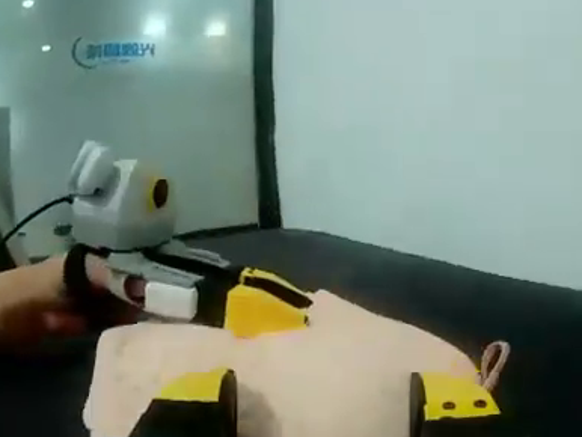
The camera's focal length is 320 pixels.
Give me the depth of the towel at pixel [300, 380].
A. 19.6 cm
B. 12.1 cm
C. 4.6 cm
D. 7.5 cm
B.
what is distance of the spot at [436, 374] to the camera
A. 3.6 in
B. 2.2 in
A.
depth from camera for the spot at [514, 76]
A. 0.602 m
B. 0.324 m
B.
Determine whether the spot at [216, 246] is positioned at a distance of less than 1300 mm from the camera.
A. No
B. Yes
B.
